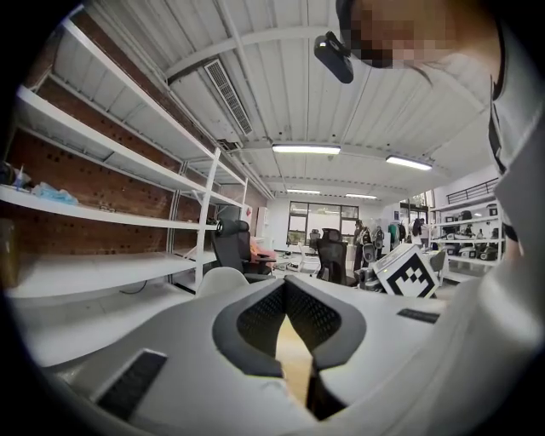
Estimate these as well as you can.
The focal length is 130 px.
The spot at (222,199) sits 1.65 m from the camera.
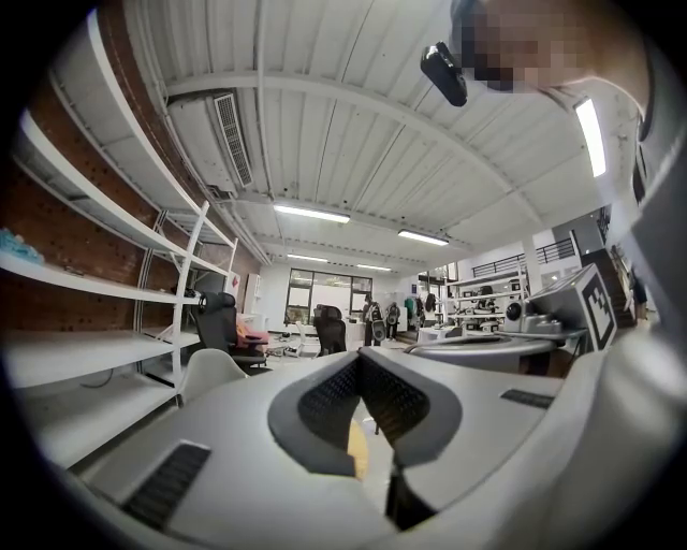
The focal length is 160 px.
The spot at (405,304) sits 5.90 m from the camera.
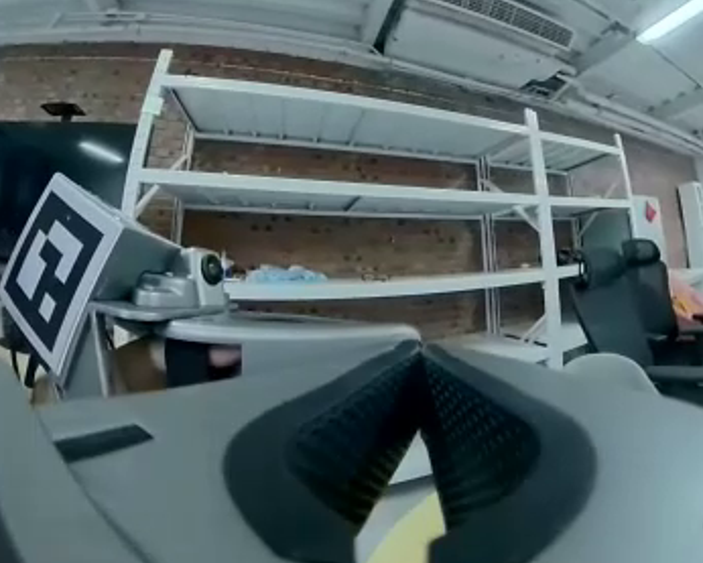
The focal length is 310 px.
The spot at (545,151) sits 1.62 m from the camera.
